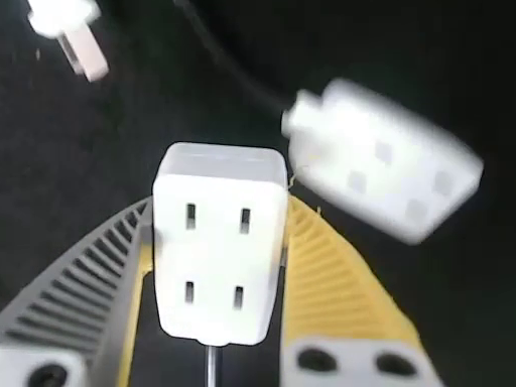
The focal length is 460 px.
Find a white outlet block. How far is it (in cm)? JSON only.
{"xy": [220, 195], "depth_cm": 10.9}
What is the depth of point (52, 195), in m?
0.162
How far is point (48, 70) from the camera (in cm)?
13.9
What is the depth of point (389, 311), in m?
0.084
